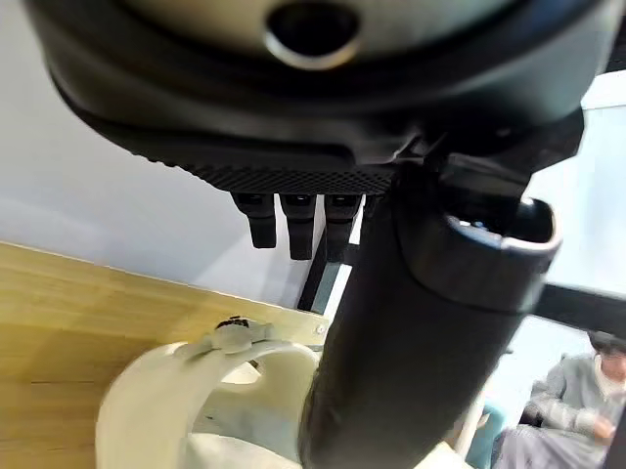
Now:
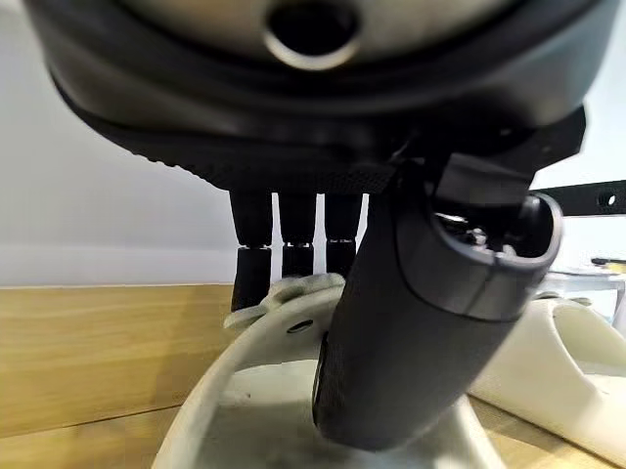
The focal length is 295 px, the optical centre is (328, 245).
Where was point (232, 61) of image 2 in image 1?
on the gripper
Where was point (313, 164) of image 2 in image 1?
on the gripper
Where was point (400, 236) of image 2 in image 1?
on the gripper
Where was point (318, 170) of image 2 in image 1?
on the gripper
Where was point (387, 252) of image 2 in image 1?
on the gripper
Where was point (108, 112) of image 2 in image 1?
on the gripper
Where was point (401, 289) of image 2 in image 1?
on the gripper
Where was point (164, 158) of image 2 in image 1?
on the gripper
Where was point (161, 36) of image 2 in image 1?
on the gripper
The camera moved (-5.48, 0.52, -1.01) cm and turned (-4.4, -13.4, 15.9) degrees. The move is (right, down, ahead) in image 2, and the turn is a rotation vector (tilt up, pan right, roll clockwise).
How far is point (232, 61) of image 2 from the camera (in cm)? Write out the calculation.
Same point in image 1: it moves with the camera, so can't triangulate
Depth by eye ≈ 4.4 cm
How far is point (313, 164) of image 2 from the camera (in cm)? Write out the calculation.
Same point in image 1: it moves with the camera, so can't triangulate
Depth by eye ≈ 6.2 cm
